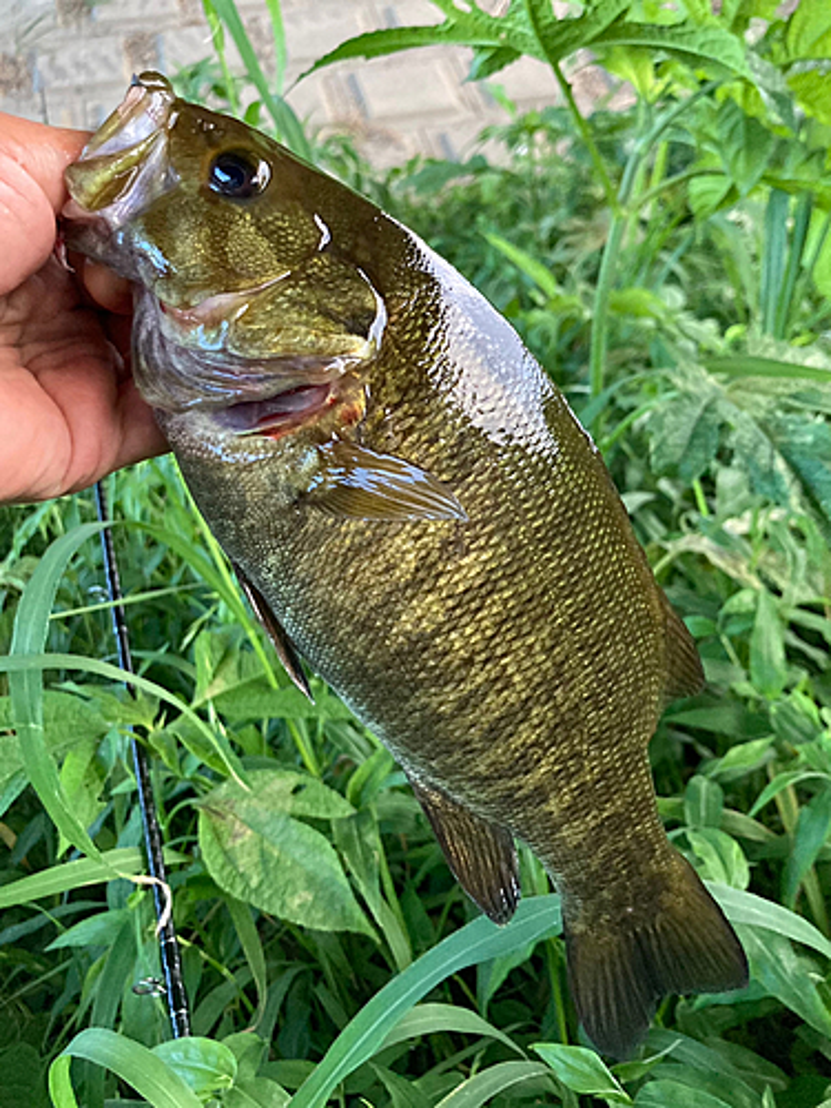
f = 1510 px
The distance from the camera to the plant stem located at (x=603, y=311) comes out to 78 cm.
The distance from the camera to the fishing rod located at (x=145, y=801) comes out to 60 cm.
